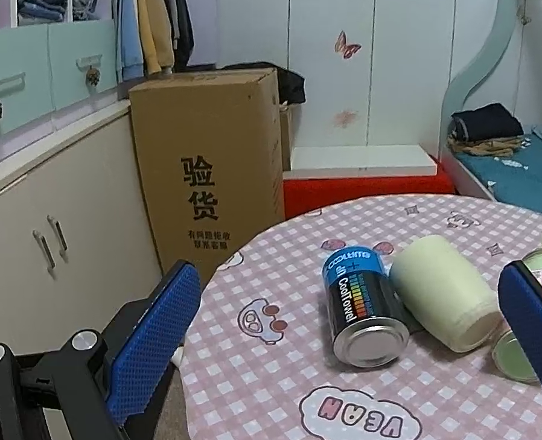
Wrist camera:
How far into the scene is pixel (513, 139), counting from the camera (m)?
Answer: 1.42 m from the camera.
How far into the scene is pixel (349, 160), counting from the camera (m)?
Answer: 1.63 m from the camera.
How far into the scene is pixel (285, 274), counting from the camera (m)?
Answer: 0.46 m from the camera.
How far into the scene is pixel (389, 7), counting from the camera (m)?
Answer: 1.46 m from the camera.
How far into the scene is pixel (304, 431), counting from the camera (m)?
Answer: 0.27 m from the camera.
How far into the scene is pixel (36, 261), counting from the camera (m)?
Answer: 0.72 m from the camera.
